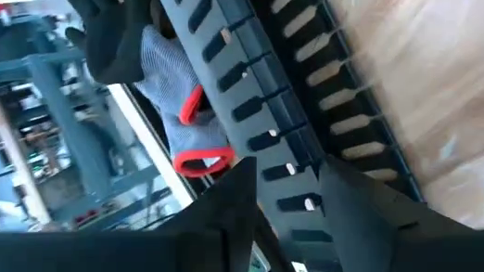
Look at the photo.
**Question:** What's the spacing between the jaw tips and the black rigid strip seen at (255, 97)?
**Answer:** 39 mm

